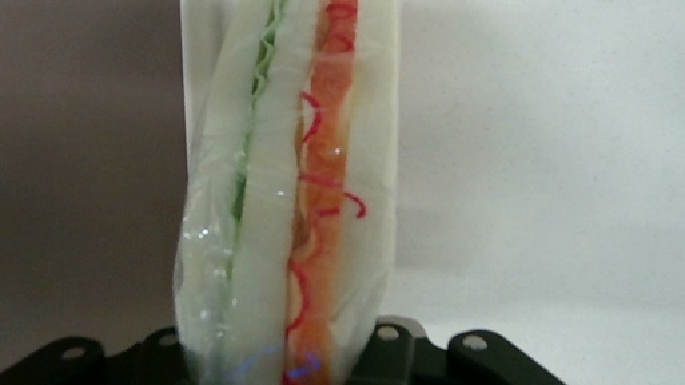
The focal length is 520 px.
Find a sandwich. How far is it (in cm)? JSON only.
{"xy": [294, 195], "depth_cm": 13.0}
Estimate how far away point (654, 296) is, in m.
0.22
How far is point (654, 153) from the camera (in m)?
0.20
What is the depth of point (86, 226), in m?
0.25
